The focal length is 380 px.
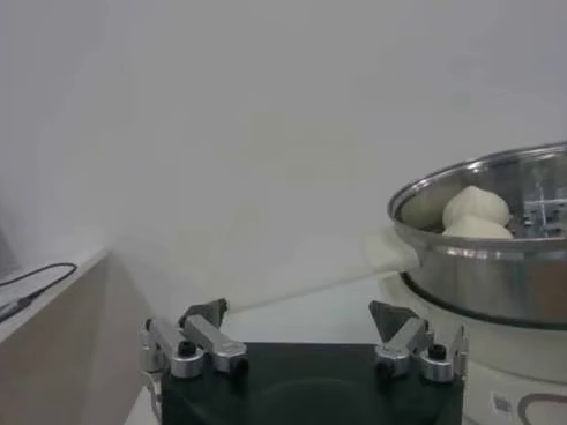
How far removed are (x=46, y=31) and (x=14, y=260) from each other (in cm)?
43.8

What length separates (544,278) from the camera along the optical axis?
27.5cm

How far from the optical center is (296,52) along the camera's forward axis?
647 mm

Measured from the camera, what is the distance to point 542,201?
464 millimetres

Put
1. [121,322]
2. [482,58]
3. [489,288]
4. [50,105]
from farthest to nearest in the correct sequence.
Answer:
[121,322], [50,105], [482,58], [489,288]

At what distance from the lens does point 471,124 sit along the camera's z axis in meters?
0.664

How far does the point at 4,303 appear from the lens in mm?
527

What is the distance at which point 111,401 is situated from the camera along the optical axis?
0.849 meters

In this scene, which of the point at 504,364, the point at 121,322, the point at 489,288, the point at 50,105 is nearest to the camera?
the point at 489,288

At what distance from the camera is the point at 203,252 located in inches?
29.27

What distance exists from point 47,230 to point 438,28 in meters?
0.804

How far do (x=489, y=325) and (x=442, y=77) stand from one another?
18.71 inches

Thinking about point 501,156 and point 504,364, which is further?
point 501,156

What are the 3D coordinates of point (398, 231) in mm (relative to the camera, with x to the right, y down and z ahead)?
(118, 19, 387)

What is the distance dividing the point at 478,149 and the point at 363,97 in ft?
0.750

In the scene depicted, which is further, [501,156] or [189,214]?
[189,214]

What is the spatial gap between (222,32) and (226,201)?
0.960ft

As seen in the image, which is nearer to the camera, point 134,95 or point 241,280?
point 134,95

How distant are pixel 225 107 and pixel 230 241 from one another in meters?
0.249

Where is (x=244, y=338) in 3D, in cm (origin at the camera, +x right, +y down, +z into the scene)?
(-6.9, 22.2, 66.7)

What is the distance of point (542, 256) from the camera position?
0.271 metres

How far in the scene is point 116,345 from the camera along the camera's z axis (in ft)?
2.655

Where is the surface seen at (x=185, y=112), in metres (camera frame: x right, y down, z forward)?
(-0.175, -0.178, 0.679)
